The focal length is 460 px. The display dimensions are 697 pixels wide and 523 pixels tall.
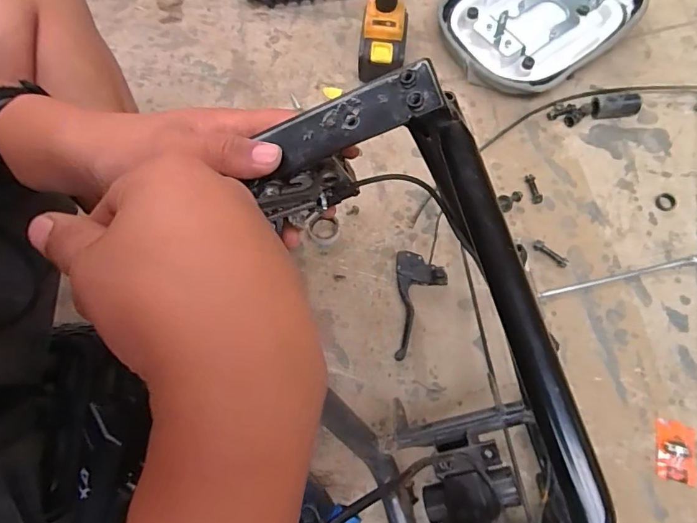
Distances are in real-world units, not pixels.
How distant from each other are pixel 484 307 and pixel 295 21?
2.031 feet

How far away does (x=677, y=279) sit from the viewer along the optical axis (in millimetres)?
659

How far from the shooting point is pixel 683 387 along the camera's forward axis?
24.00 inches

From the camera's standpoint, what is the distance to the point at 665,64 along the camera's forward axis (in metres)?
0.796

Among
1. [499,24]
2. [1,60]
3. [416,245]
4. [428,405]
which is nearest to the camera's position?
[1,60]

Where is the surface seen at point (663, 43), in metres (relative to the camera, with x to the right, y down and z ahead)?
(0.584, -0.403, 0.815)

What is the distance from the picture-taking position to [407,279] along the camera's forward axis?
26.00 inches

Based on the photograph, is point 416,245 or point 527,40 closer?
point 416,245

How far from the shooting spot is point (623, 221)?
69.8 centimetres

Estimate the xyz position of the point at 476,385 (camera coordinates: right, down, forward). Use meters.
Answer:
(0.179, 0.172, 0.624)

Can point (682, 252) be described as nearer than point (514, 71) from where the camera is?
Yes

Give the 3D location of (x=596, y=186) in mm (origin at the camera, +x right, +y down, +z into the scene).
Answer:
(403, -121, 720)

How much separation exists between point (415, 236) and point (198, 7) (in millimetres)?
596

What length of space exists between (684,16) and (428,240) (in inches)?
27.00

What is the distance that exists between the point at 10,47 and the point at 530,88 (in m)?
0.703

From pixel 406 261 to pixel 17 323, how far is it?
459mm

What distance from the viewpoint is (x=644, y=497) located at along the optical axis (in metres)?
0.567

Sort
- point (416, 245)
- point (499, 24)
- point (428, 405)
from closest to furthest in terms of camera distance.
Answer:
1. point (428, 405)
2. point (416, 245)
3. point (499, 24)

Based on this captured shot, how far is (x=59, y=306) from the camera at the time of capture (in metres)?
0.683

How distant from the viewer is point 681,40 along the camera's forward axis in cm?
81.7

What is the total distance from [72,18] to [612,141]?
0.772 meters

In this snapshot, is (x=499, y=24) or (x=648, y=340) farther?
(x=499, y=24)

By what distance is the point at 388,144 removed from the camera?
75.1 cm
